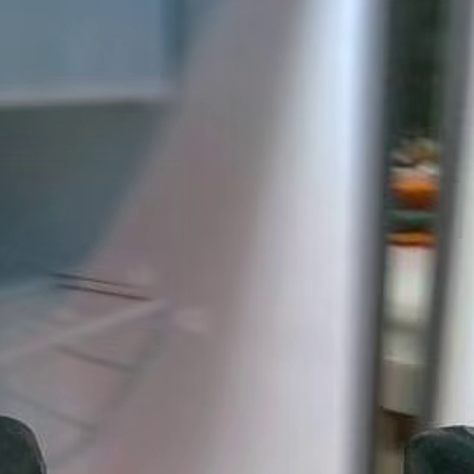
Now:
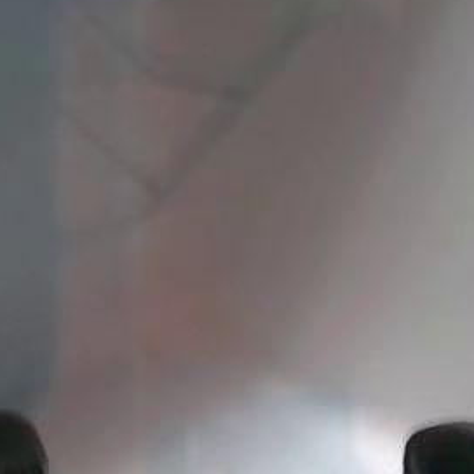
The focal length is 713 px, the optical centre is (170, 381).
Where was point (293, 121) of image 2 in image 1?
[173, 378]
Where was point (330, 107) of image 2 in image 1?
[193, 372]
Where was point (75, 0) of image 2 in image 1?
[18, 308]
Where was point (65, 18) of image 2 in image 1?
[12, 320]
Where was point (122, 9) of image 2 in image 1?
[52, 307]
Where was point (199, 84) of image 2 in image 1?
[111, 350]
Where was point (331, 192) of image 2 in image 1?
[203, 426]
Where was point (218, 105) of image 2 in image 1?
[125, 363]
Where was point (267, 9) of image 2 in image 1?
[145, 309]
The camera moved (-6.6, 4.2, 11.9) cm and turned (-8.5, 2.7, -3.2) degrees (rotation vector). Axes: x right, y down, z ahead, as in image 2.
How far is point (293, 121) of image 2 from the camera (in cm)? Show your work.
In image 1: (173, 378)
Lens distortion: small
With the camera's turn undone = (173, 378) rotated by (8.5, -2.7, 3.2) degrees = (142, 271)
Disparity in x = 142 − 293 = -151 px
Pixels from centre = 142 − 170 = -28 px
Depth = (focal length × move right − pixels from centre × move ahead) / disparity = (713 × (-6.6) − (-28) × 11.9) / (-151) = (-4705.8 − (-333.2)) / (-151) = -4372.6 / (-151) = 29.0 cm
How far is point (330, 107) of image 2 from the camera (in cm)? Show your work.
In image 1: (193, 372)
Lens distortion: small
With the camera's turn undone = (193, 372) rotated by (8.5, -2.7, 3.2) degrees = (163, 266)
Disparity in x = 163 − 330 = -167 px
Pixels from centre = 163 − 170 = -7 px
Depth = (focal length × move right − pixels from centre × move ahead) / disparity = (713 × (-6.6) − (-7) × 11.9) / (-167) = (-4705.8 − (-83.3)) / (-167) = -4622.5 / (-167) = 27.7 cm
